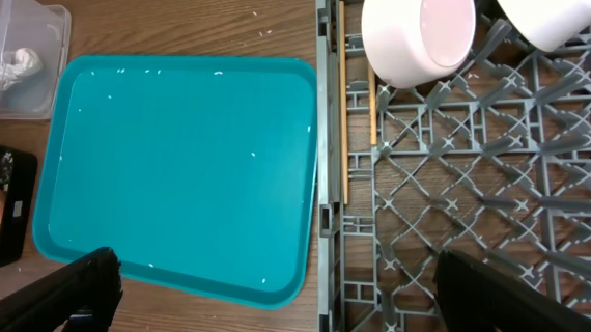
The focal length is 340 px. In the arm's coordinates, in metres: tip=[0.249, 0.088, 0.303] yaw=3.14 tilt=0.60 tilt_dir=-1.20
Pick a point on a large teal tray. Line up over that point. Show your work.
Large teal tray: at (178, 175)
Where the gripper would land: (341, 206)
Gap right in the picture: about -0.218 m
Gap up in the picture: about 0.035 m
Picture right, in the arm's axes = (cos(yaw), sin(yaw)) = (cos(3.14), sin(3.14)) = (-1.000, 0.002)
Picture up, in the arm's axes = (-sin(yaw), cos(yaw)) = (-0.002, -1.000)
Move = gap right * picture right + gap up * picture up = -0.218 * (-1.000, 0.002) + 0.035 * (-0.002, -1.000) = (0.218, -0.035) m
Goal = tip + move = (0.249, 0.088) + (0.218, -0.035) = (0.467, 0.053) m
Distance to move = sqrt(0.218^2 + (-0.035)^2) = 0.221 m
Lined up to begin with (within 0.02 m)? 0.221 >= 0.02, so no
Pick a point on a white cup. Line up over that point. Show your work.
White cup: at (418, 14)
Where the gripper would land: (341, 206)
Gap right in the picture: about 0.072 m
Gap up in the picture: about 0.164 m
Picture right, in the arm's axes = (cos(yaw), sin(yaw)) = (cos(3.14), sin(3.14)) = (-1.000, 0.002)
Picture up, in the arm's axes = (-sin(yaw), cos(yaw)) = (-0.002, -1.000)
Move = gap right * picture right + gap up * picture up = 0.072 * (-1.000, 0.002) + 0.164 * (-0.002, -1.000) = (-0.072, -0.164) m
Goal = tip + move = (0.249, 0.088) + (-0.072, -0.164) = (0.177, -0.076) m
Distance to move = sqrt((-0.072)^2 + (-0.164)^2) = 0.179 m
Lined up to begin with (within 0.02 m)? 0.179 >= 0.02, so no
